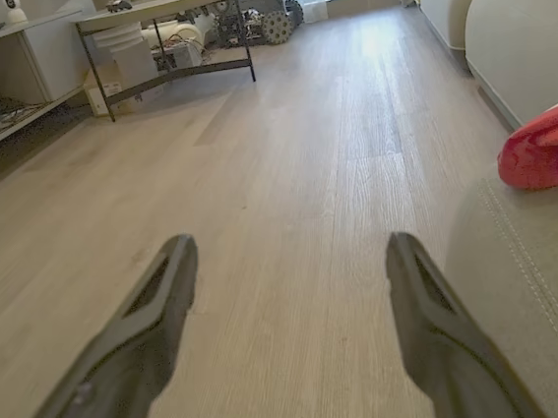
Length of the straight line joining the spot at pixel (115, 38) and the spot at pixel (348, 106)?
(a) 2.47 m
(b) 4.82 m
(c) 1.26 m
c
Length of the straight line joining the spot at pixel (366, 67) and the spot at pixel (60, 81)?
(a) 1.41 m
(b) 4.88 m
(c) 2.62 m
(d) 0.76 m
a
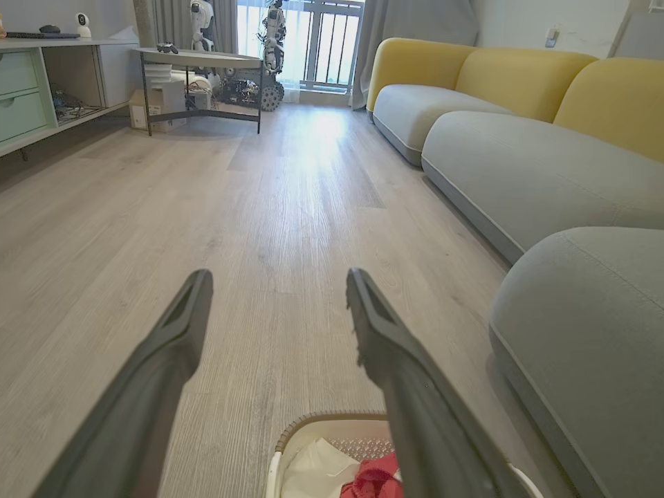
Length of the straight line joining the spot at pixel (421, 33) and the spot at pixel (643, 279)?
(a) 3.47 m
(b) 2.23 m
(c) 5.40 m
a
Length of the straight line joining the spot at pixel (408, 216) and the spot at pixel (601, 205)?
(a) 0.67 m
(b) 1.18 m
a
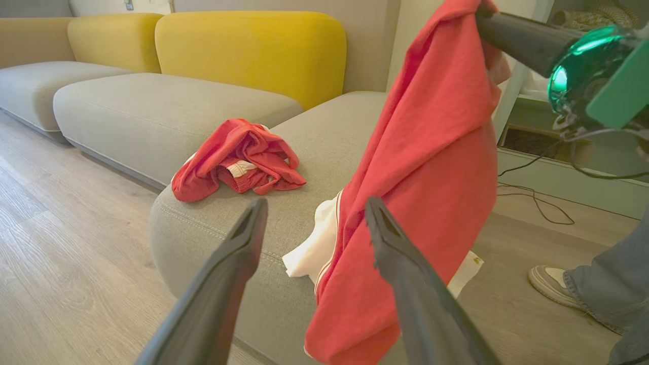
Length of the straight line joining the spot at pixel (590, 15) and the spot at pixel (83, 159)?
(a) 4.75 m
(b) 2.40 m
b
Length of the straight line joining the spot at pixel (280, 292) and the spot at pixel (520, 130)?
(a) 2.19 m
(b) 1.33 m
b
